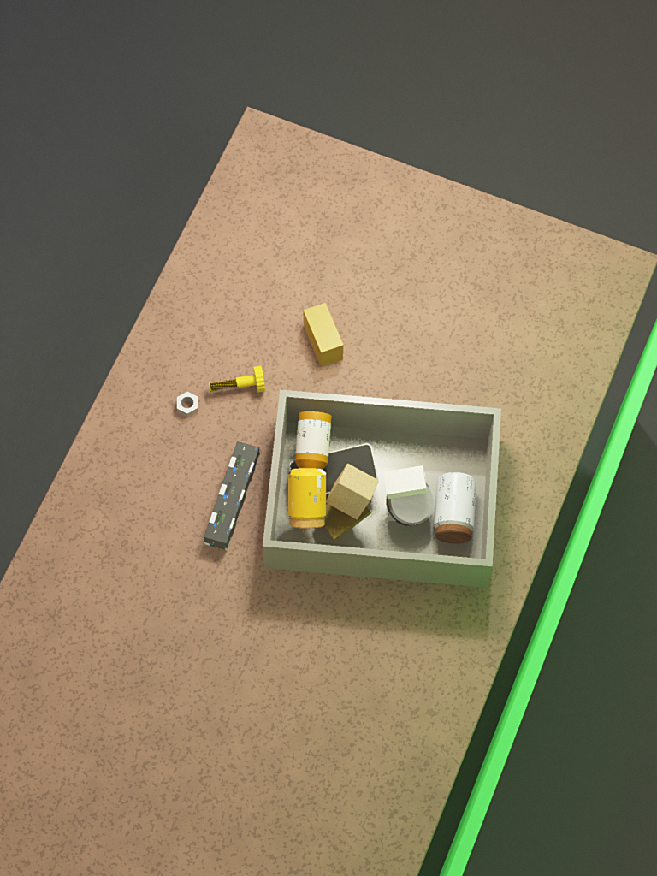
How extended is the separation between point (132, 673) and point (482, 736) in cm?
99.0

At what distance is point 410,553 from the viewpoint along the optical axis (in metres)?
2.961

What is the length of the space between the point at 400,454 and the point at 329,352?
23.3 centimetres

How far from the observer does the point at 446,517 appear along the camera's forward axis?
3040mm

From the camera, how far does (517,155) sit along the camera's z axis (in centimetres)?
425.0

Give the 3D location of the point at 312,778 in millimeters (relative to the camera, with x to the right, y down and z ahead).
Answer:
(-27, 584, 2929)

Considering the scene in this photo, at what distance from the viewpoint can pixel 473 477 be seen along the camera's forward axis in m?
3.142

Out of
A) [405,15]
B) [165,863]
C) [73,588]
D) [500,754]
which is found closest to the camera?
[500,754]

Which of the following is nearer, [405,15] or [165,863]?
[165,863]

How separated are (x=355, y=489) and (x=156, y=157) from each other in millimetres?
1569

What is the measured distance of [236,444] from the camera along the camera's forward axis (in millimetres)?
3126

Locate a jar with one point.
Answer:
[306,498]

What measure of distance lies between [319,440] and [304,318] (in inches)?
11.85

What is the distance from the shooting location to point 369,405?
308.0 centimetres

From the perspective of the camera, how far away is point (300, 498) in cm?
297.5

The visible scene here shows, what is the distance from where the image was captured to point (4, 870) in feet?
9.399

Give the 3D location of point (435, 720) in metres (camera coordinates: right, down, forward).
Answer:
(0.185, 0.492, 2.969)

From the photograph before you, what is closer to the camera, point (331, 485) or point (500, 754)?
point (500, 754)
